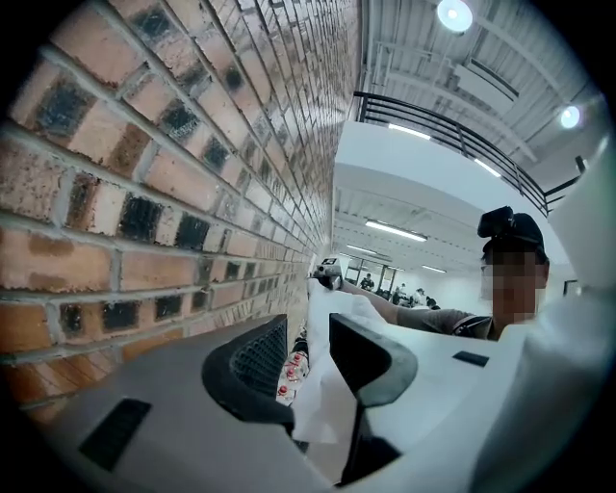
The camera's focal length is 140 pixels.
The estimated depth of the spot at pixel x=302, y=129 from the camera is 42 centimetres.
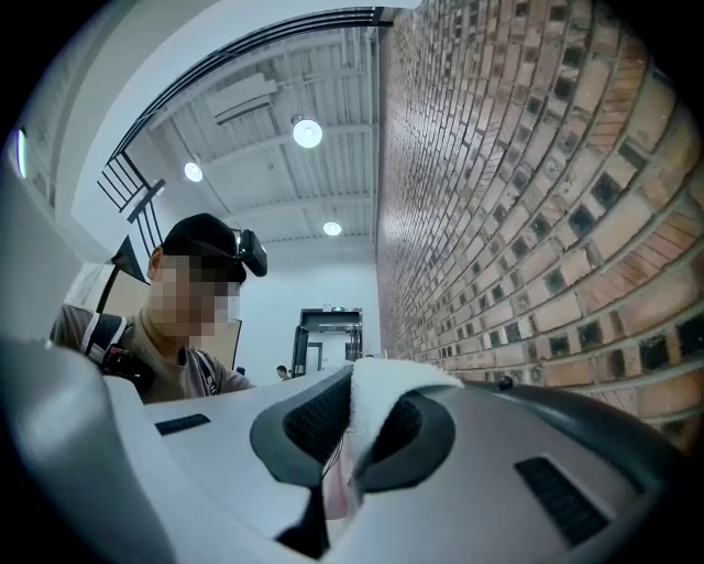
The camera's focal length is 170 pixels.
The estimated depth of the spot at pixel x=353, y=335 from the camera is 491 centimetres.
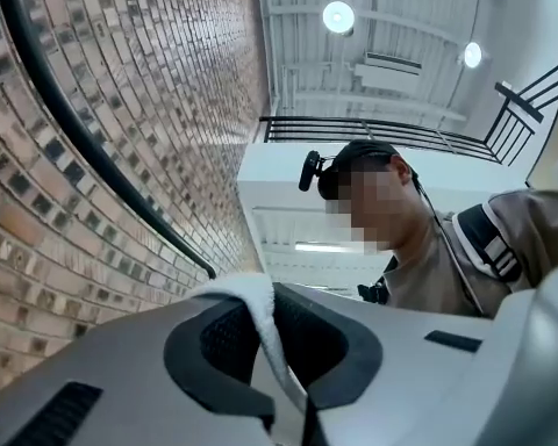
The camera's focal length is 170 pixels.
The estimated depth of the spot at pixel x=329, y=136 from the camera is 228 centimetres.
